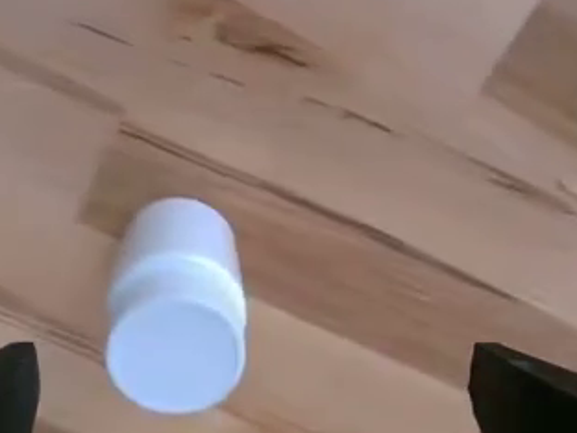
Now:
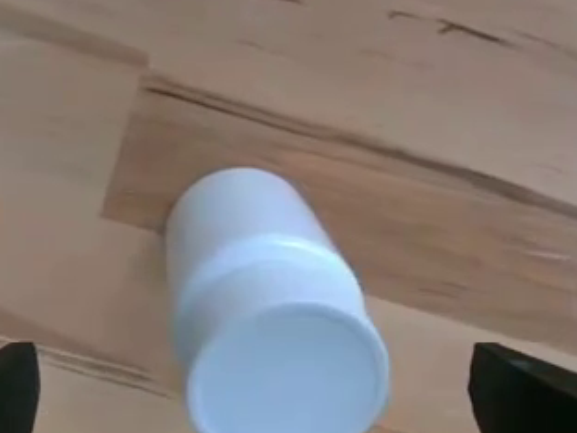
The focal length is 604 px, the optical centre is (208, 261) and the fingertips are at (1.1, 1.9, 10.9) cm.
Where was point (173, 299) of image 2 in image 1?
[110, 288]
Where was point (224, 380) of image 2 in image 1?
[133, 347]
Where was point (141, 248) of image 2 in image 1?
[100, 248]
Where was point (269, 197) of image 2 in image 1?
[196, 223]
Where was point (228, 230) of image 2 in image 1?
[155, 244]
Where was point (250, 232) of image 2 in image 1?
[169, 247]
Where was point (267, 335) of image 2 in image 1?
[163, 320]
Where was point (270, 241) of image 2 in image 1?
[180, 256]
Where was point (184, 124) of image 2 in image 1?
[146, 161]
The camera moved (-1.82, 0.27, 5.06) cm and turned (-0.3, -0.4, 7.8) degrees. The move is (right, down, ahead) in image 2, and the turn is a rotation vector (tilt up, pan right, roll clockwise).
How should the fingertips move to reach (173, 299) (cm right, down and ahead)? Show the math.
Same point in image 1: (110, 288)
Lens distortion: small
Without the rotation = (110, 288) rotated by (0.3, 0.4, -7.8) degrees = (119, 298)
Parallax in x = 119 - 173 = -54 px
Pixels from centre = 119 - 208 = -89 px
Depth = (focal length * move right - pixels from centre * move ahead) / parallax = (604 * (-1.82) - (-89) * 5.06) / (-54) = (-1099.28 - (-450.34)) / (-54) = -648.94 / (-54) = 12.0 cm
Right of the camera = (x - centre x) * depth / focal length = (173 - 208) * 12.0 / 604 = -0.7 cm
Down from the camera = (y - centre y) * depth / focal length = (299 - 261) * 12.0 / 604 = 0.8 cm
Offset = (right, down, depth) - fingertips = (-0.7, 0.8, 12.0) - (1.1, 1.9, 10.9) = (-1.8, -1.1, 1.1) cm
If I closed now, would that point be between the fingertips? maybe
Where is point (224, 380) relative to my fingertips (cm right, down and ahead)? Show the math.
Same point in image 1: (133, 347)
Lens distortion: small
Without the rotation = (133, 347) rotated by (0.3, 0.4, -7.8) degrees = (149, 353)
Parallax in x = 149 - 224 = -75 px
Pixels from centre = 149 - 208 = -59 px
Depth = (focal length * move right - pixels from centre * move ahead) / parallax = (604 * (-1.82) - (-59) * 5.06) / (-75) = (-1099.28 - (-298.54)) / (-75) = -800.74 / (-75) = 10.7 cm
Right of the camera = (x - centre x) * depth / focal length = (224 - 208) * 10.7 / 604 = 0.3 cm
Down from the camera = (y - centre y) * depth / focal length = (380 - 261) * 10.7 / 604 = 2.1 cm
Offset = (right, down, depth) - fingertips = (0.3, 2.1, 10.7) - (1.1, 1.9, 10.9) = (-0.8, 0.2, -0.2) cm
If I closed now, would that point be between the fingertips? yes
